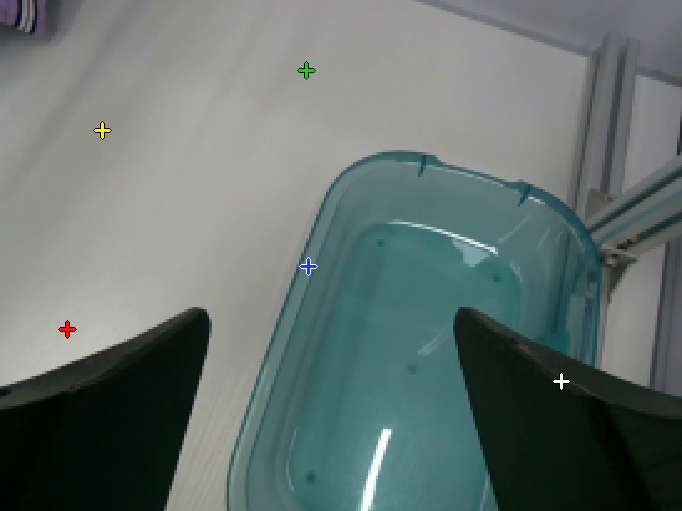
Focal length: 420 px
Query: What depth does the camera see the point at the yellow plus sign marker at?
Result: 47.6 centimetres
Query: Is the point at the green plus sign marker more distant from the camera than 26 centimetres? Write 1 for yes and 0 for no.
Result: 1
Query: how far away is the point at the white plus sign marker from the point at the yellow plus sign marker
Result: 53.5 centimetres
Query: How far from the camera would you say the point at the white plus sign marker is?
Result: 8.2 centimetres
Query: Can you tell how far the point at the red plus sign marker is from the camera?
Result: 40.2 centimetres
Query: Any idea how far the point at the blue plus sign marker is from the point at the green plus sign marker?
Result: 29.3 centimetres
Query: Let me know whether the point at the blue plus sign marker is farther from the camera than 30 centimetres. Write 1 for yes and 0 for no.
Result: 1
